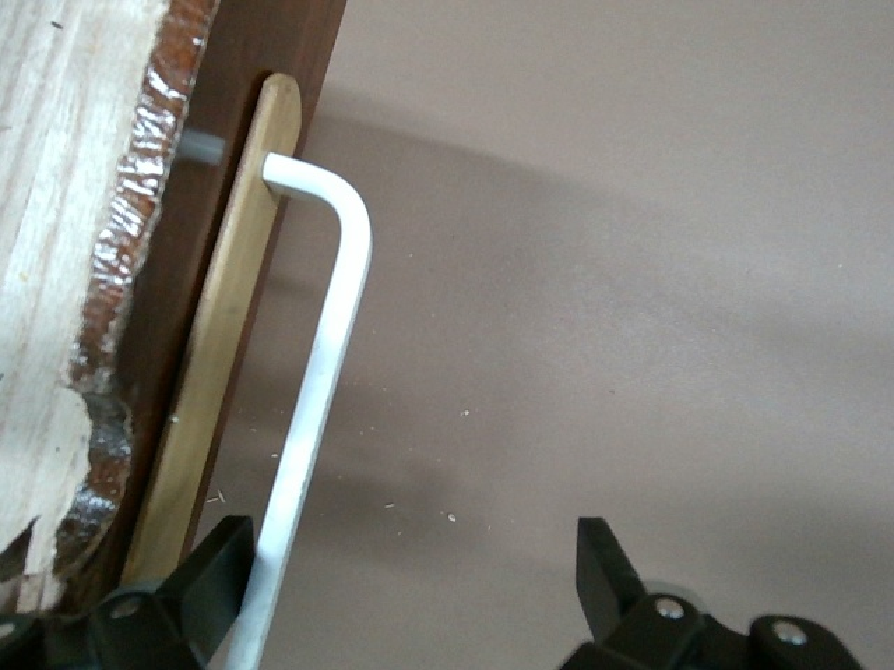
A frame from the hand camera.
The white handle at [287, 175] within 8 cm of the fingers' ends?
no
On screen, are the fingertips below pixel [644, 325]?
yes
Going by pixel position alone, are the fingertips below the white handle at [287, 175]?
yes
